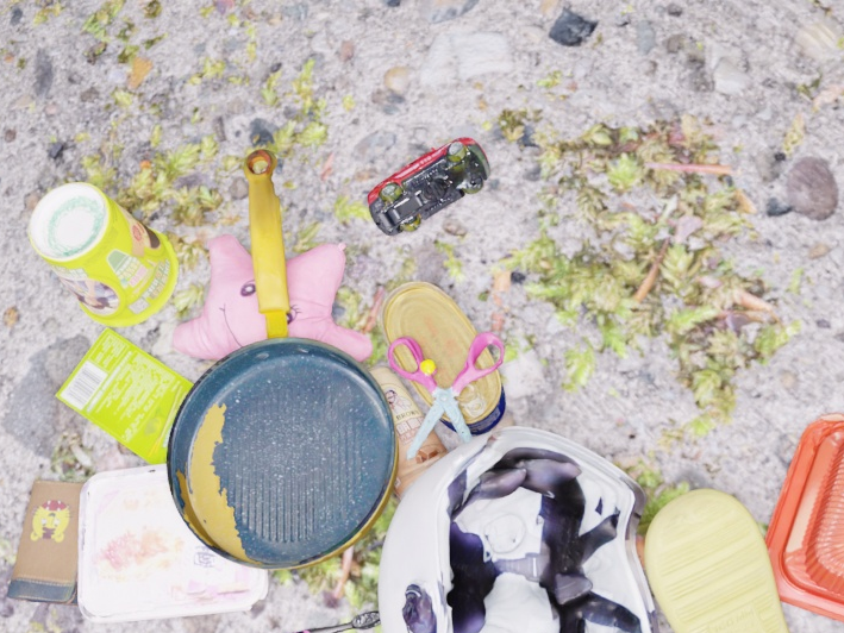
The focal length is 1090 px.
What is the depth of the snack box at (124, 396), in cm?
103.7
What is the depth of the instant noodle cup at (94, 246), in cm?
103.8
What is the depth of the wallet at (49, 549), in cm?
101.3
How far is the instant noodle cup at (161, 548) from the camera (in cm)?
97.1
